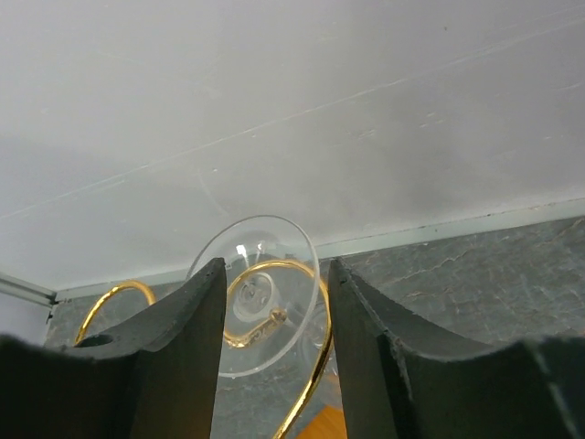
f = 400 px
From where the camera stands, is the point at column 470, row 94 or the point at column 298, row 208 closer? the point at column 470, row 94
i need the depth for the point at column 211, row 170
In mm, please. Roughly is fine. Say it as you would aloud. four hundred forty-two millimetres
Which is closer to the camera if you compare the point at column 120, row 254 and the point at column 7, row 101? the point at column 7, row 101
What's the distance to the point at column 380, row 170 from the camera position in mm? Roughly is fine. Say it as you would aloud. four hundred twenty-nine millimetres
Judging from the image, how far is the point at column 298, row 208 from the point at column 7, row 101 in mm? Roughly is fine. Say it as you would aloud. three hundred twenty-four millimetres
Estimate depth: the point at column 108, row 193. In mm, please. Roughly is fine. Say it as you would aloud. four hundred ninety-one millimetres
